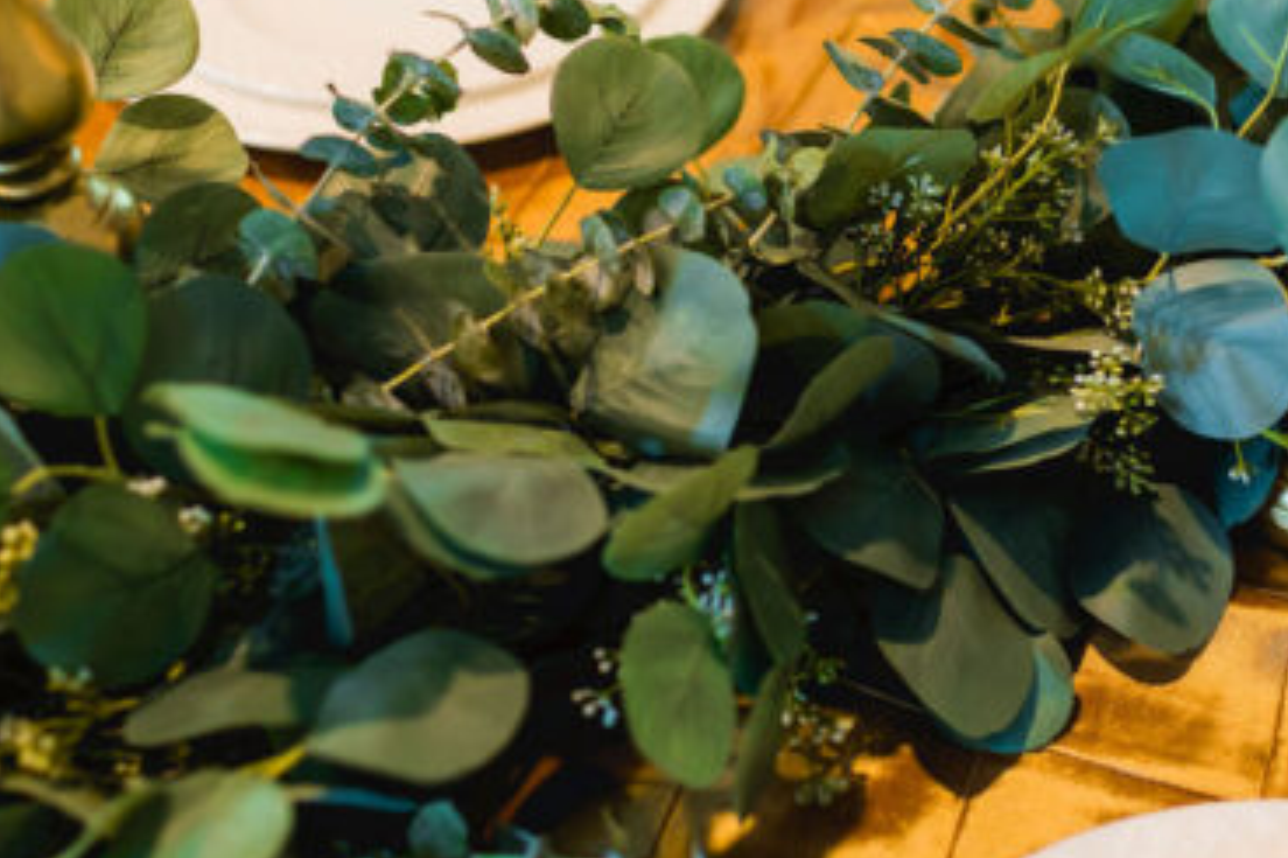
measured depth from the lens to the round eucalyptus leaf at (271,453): 52 cm.
